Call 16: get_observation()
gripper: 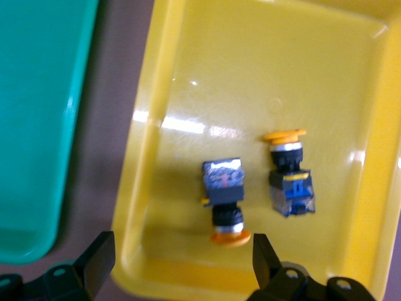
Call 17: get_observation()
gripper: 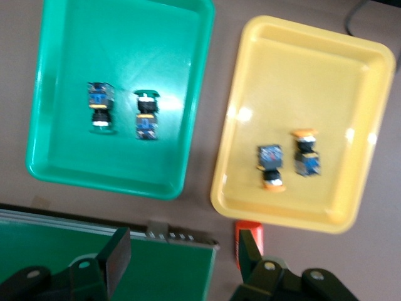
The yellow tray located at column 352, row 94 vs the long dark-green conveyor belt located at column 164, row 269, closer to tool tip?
long dark-green conveyor belt

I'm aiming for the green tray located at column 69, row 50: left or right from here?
left

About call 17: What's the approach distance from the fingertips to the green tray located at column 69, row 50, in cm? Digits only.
25.2

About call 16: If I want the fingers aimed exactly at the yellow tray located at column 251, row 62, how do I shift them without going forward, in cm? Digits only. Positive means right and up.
6.1, 14.0

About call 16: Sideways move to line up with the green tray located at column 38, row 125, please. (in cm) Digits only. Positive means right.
-14.5

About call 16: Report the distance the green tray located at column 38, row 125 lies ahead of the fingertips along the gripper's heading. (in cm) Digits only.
7.5

